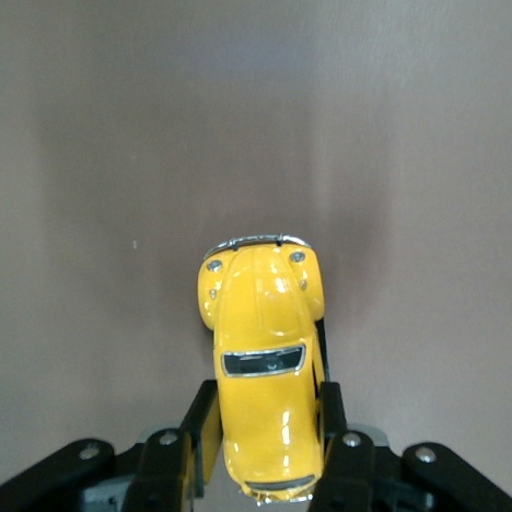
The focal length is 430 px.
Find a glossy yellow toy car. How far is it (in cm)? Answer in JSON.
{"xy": [260, 286], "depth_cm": 14.4}
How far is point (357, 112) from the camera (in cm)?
16.2
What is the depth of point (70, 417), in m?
0.181
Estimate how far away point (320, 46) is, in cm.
15.9
